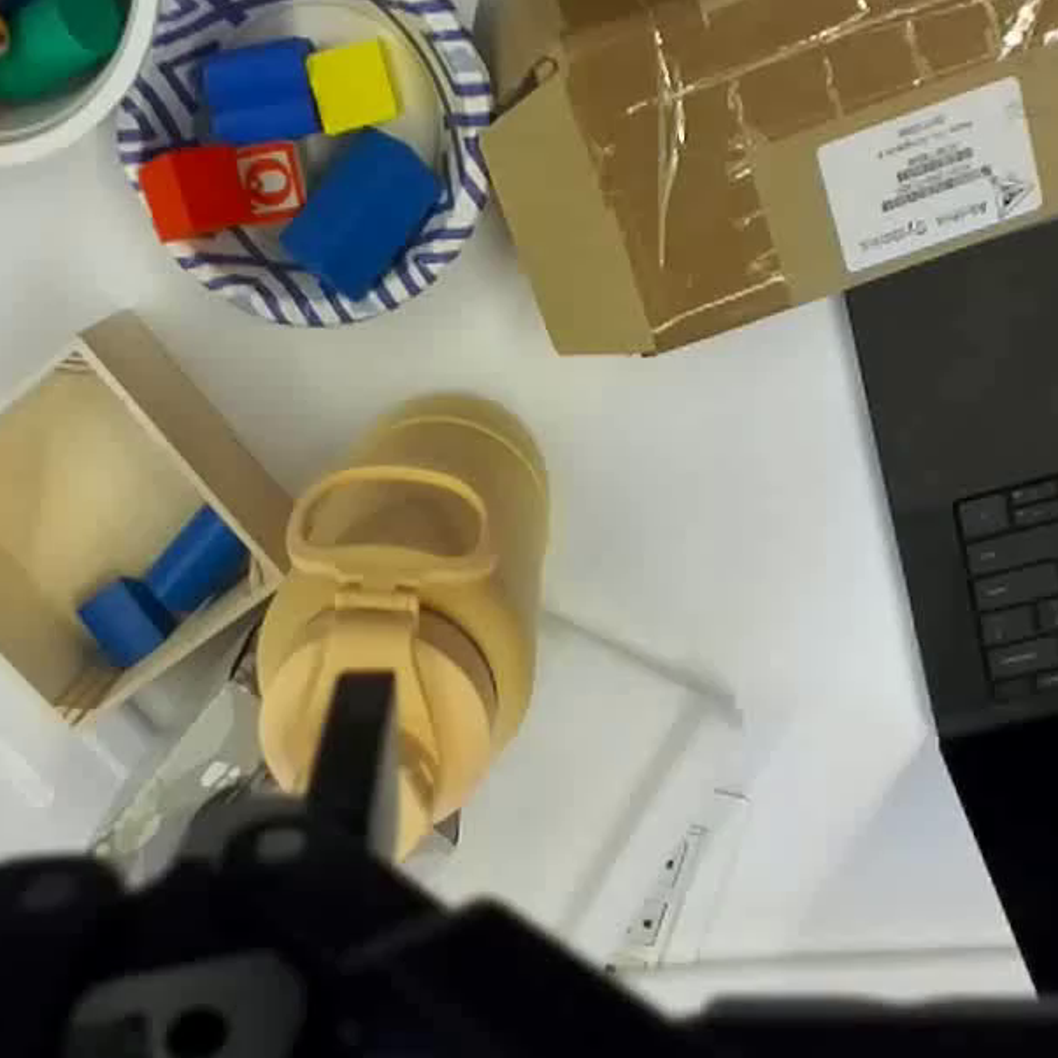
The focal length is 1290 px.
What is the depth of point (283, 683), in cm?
39.7
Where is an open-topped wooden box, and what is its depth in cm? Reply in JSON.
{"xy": [34, 518], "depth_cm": 61.4}
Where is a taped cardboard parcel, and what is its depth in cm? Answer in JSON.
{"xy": [813, 106], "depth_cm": 47.8}
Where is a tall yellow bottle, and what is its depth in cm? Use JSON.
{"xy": [414, 530], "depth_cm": 41.6}
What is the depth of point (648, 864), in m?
0.682
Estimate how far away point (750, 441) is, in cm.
59.7
